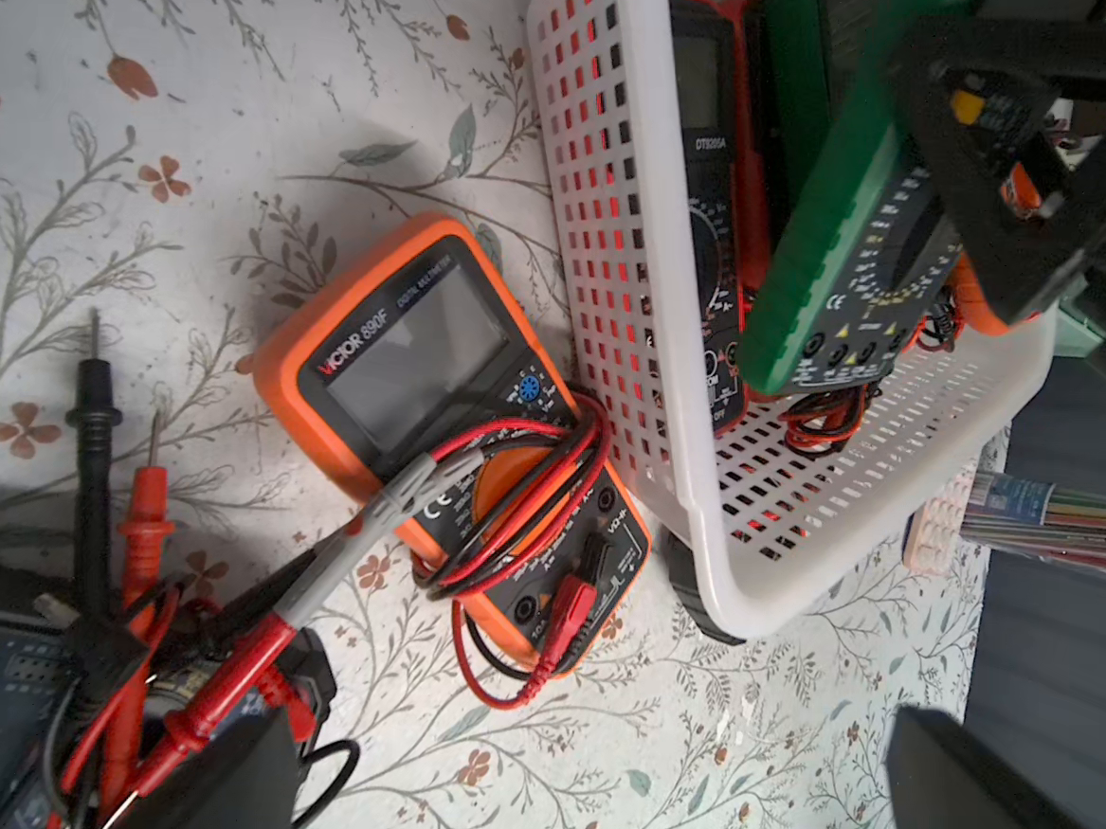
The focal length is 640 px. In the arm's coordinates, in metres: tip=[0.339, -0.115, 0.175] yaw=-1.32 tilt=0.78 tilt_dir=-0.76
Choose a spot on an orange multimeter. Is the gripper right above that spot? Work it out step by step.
Orange multimeter: pixel (409, 357)
Where the gripper would land: (338, 552)
Gap right in the image: about 0.029 m
Gap up in the image: about 0.049 m
Image right, in the arm's axes = (cos(yaw), sin(yaw)) = (cos(-1.32), sin(-1.32)) = (0.248, -0.969)
Image up, in the arm's axes = (-sin(yaw), cos(yaw)) = (0.969, 0.248)
Move = gap right * image right + gap up * image up = 0.029 * (0.248, -0.969) + 0.049 * (0.969, 0.248) = (0.055, -0.016) m
New position = tip + move = (0.339, -0.115) + (0.055, -0.016) = (0.394, -0.131) m
Distance to move = sqrt(0.055^2 + (-0.016)^2) = 0.057 m
Lined up (within 0.02 m)? 0.057 >= 0.02, so no
